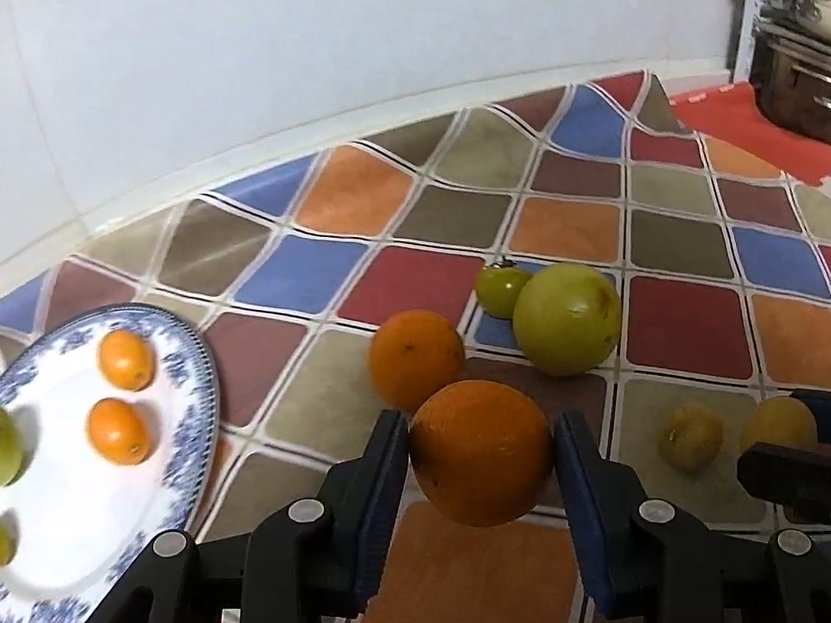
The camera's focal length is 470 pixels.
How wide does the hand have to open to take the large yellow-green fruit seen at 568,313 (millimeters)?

About 46 mm across.

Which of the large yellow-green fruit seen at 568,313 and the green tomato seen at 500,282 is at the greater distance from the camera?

The green tomato sits farther back.

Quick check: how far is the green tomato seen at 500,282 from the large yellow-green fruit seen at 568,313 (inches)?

Roughly 2.0 in.

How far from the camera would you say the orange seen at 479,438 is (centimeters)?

Looks like 11.2 cm.

